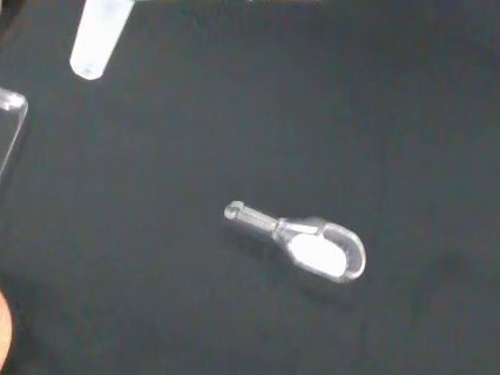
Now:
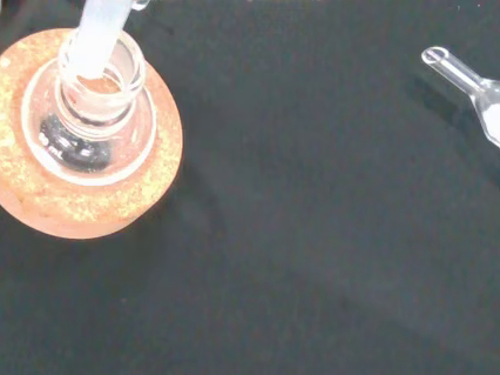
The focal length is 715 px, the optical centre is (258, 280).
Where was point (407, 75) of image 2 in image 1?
[217, 227]
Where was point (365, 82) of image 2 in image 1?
[180, 240]
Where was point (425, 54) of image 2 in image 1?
[226, 211]
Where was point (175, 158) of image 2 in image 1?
[5, 338]
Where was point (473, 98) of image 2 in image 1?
[275, 236]
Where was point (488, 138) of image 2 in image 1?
[296, 264]
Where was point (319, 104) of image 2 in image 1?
[142, 265]
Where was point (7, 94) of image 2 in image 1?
out of view
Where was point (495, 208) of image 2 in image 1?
[311, 318]
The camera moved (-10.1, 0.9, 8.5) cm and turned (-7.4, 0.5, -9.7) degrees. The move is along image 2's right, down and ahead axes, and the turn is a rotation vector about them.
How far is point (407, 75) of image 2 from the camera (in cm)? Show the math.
In image 1: (217, 227)
Lens distortion: small
Corrected for the turn = (217, 227) rotated by (7.4, -0.5, 9.7) degrees = (228, 126)
Shift in x = 228 − 407 = -179 px
Pixels from centre = 228 − 258 = -30 px
Depth = (focal length × move right − pixels from centre × move ahead) / shift = (715 × (-10.1) − (-30) × 8.5) / (-179) = (-7221.5 − (-255)) / (-179) = -6966.5 / (-179) = 38.9 cm
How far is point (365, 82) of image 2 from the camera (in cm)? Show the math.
In image 1: (180, 240)
Lens distortion: small
Corrected for the turn = (180, 240) rotated by (7.4, -0.5, 9.7) degrees = (188, 133)
Shift in x = 188 − 365 = -177 px
Pixels from centre = 188 − 258 = -70 px
Depth = (focal length × move right − pixels from centre × move ahead) / shift = (715 × (-10.1) − (-70) × 8.5) / (-177) = (-7221.5 − (-595)) / (-177) = -6626.5 / (-177) = 37.4 cm
